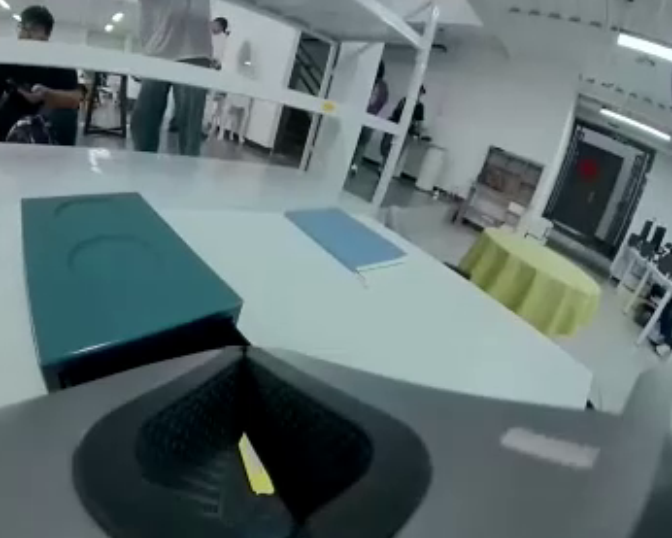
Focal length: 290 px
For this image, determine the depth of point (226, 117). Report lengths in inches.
135.2 in
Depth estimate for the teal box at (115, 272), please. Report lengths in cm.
18.8 cm
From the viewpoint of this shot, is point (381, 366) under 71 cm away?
yes
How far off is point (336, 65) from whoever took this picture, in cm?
150.6 cm
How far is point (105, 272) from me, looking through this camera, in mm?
183 mm
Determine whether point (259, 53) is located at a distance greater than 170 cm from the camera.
yes
